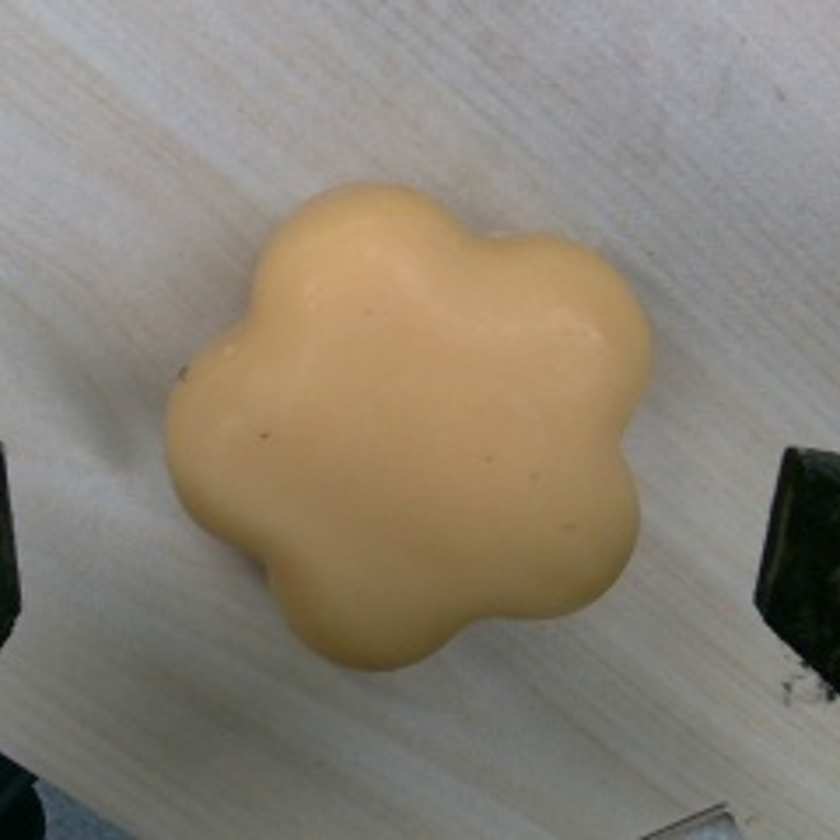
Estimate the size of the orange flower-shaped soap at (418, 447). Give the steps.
True span ≈ 6.3 cm
Edge pixels: (294, 632), (558, 240)
Apparent span = √((558 - 294)² + (632 - 240)²) = 473 px
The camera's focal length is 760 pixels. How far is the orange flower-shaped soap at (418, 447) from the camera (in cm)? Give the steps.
Distance from the camera = focal length × true span / apparent span = 760 × 6.3 / 473 = 10.1 cm
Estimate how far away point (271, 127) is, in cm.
11.8
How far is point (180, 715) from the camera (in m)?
0.144
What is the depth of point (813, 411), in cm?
13.0
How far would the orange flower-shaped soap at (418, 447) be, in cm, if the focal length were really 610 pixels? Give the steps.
Distance from the camera = focal length × true span / apparent span = 610 × 6.3 / 473 = 8.1 cm
